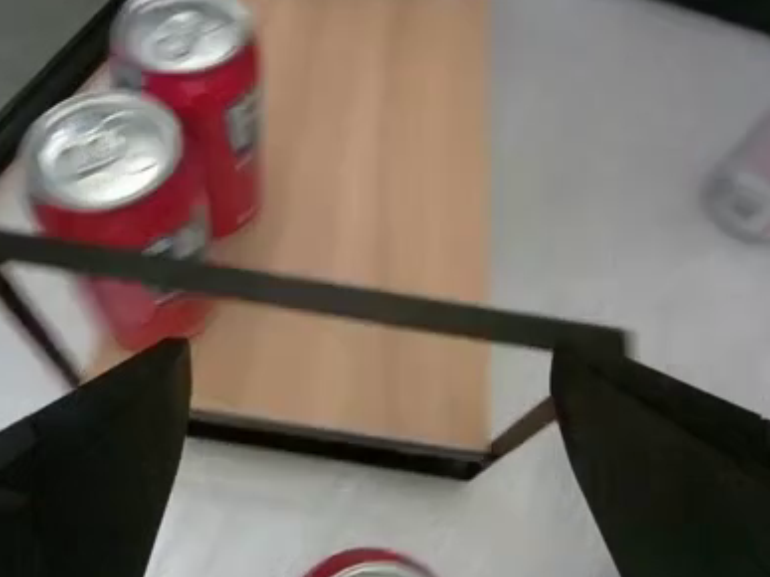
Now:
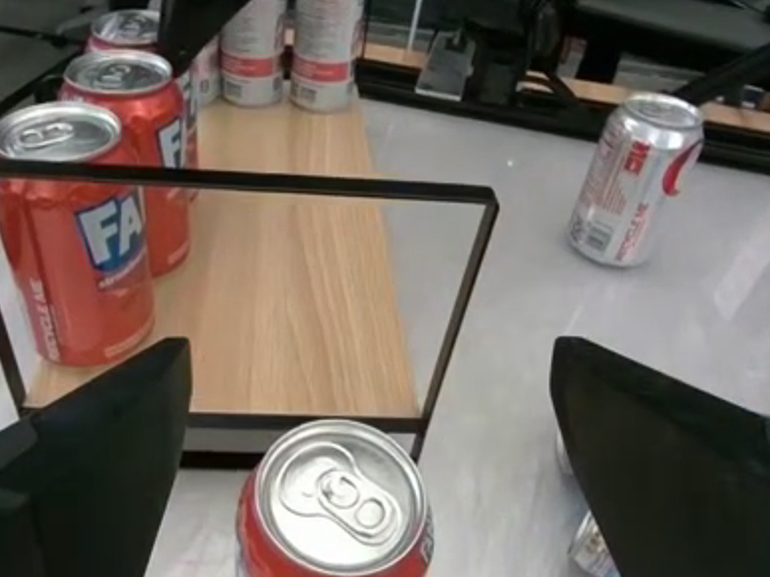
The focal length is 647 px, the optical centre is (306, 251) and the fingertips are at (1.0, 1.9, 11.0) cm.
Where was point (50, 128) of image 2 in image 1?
[97, 138]
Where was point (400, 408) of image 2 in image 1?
[470, 441]
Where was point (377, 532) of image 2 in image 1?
out of view
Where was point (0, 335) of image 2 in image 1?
[34, 323]
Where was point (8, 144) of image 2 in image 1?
[52, 168]
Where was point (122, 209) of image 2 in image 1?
[176, 239]
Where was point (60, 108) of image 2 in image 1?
[109, 99]
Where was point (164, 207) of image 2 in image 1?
[232, 180]
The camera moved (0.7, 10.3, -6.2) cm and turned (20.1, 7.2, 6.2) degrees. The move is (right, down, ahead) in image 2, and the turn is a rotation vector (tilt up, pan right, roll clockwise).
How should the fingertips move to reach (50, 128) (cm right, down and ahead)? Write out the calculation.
Match in image 1: (97, 138)
Lens distortion: small
With the camera's turn undone = (97, 138) rotated by (-20.1, -7.2, -6.2) degrees = (1, 397)
Shift in y = 397 - 128 = 269 px
Pixels from centre = 397 - 251 = 146 px
Depth = (focal length × move down - pixels from centre × move ahead) / shift = (647 × 10.3 - 146 × (-6.2)) / 269 = (6664.1 - (-905.2)) / 269 = 7569.3 / 269 = 28.1 cm
Right of the camera = (x - centre x) × depth / focal length = (50 - 306) × 28.1 / 647 = -11.1 cm
Down from the camera = (y - centre y) × depth / focal length = (128 - 251) × 28.1 / 647 = -5.3 cm
Offset = (right, down, depth) - fingertips = (-11.1, -5.3, 28.1) - (1.0, 1.9, 11.0) = (-12.1, -7.2, 17.1) cm
If I closed now, would that point be between the fingertips? no
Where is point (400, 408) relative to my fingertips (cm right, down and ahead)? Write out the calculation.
Match in image 1: (470, 441)
Lens distortion: small
With the camera's turn undone = (470, 441) rotated by (-20.1, -7.2, -6.2) degrees = (443, 699)
Shift in y = 699 - 408 = 291 px
Pixels from centre = 699 - 251 = 448 px
Depth = (focal length × move down - pixels from centre × move ahead) / shift = (647 × 10.3 - 448 × (-6.2)) / 291 = (6664.1 - (-2777.6)) / 291 = 9441.7 / 291 = 32.4 cm
Right of the camera = (x - centre x) × depth / focal length = (400 - 306) × 32.4 / 647 = 4.7 cm
Down from the camera = (y - centre y) × depth / focal length = (408 - 251) × 32.4 / 647 = 7.9 cm
Offset = (right, down, depth) - fingertips = (4.7, 7.9, 32.4) - (1.0, 1.9, 11.0) = (3.7, 6.0, 21.4) cm
If I closed now, would that point be between the fingertips? no
